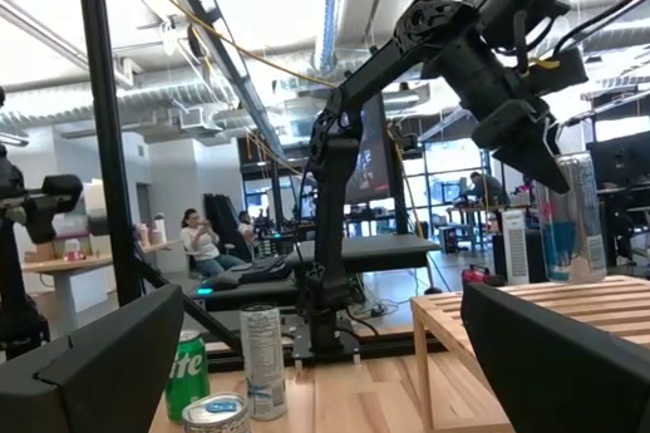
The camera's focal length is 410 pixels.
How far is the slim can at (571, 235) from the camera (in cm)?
42.6
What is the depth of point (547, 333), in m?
0.076
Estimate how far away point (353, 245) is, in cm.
136.8
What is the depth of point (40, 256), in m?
2.765
